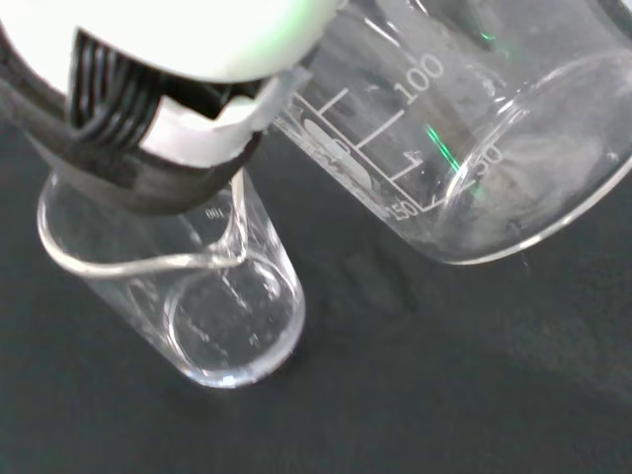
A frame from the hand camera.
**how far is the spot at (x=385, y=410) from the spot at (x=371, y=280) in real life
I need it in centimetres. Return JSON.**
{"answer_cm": 5.9}

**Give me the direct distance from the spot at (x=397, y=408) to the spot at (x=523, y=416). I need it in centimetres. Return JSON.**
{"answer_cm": 4.7}

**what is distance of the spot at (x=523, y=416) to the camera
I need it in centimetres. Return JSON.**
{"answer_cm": 22.6}

